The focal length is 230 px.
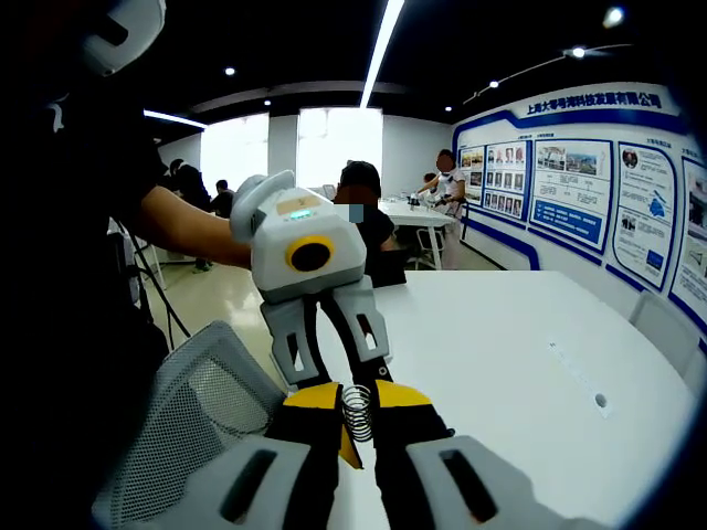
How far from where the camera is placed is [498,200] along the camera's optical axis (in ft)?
9.394

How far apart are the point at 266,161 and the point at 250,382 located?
4.846m

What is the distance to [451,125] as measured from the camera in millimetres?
4004

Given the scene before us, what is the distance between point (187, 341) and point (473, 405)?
1.378 feet

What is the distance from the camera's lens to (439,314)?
0.561 meters

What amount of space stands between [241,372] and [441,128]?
5.321m

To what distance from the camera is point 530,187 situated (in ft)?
6.999

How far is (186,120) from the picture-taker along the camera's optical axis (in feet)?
9.790

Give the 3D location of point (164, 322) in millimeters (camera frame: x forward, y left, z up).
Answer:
(1634, 1871, -480)

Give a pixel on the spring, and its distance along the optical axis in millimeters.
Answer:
(356, 412), 109 millimeters

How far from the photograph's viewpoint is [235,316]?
6.064ft

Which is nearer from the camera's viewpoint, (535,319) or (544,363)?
(544,363)

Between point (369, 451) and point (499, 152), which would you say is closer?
point (369, 451)

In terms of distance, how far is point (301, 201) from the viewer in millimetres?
133

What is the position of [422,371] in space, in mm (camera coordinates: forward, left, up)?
(382, -117, -177)

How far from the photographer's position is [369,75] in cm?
221.2

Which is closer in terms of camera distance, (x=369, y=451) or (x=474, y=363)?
(x=369, y=451)

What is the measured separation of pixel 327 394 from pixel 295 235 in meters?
0.081
